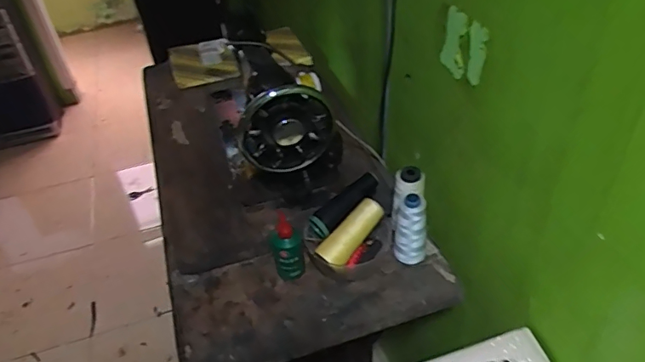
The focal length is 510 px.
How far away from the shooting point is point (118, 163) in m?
2.277

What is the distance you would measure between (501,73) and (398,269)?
314mm

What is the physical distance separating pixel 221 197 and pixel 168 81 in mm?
437

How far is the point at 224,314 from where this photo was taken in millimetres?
699

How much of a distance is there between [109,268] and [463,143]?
1.547m

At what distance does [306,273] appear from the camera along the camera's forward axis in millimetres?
737

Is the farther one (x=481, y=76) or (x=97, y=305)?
(x=97, y=305)

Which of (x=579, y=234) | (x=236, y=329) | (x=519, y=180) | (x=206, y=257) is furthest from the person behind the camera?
(x=206, y=257)

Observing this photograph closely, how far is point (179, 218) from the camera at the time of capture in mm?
817

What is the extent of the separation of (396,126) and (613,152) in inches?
18.92

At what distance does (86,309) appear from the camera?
5.460 ft

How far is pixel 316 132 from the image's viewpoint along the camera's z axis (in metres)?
0.746

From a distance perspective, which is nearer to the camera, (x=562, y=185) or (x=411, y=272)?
(x=562, y=185)

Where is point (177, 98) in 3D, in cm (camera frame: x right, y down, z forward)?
(-31.1, -17.6, 109.6)

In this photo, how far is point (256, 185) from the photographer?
856mm

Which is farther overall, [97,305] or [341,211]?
[97,305]

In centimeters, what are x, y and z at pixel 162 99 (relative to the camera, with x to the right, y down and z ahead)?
(-34.7, -17.6, 110.4)

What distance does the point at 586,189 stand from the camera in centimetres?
48.7

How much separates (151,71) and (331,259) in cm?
78.5

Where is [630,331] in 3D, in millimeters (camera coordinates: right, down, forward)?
(289, 142, 479)

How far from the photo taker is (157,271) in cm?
177.8

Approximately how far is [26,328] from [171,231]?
1.134 meters

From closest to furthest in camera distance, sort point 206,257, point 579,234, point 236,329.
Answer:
point 579,234
point 236,329
point 206,257
